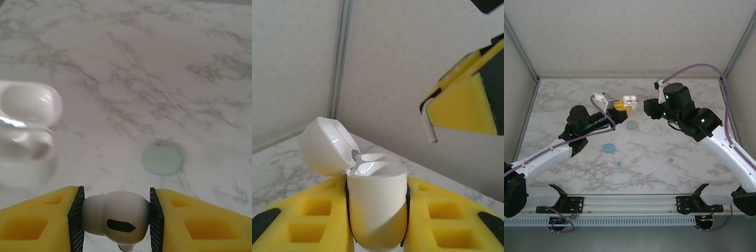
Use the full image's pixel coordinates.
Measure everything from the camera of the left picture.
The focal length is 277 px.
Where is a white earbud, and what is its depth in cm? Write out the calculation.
Position in the image: (115, 219)
Edges: (82, 221), (147, 221)
Apparent size = 147 - 82 = 65 px
Physical size ≈ 2.0 cm
Distance from the camera = focal length × physical size / apparent size = 277 × 2.0 / 65 = 8.5 cm
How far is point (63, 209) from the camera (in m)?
0.07
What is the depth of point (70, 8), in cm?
68.4
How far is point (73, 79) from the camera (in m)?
0.56
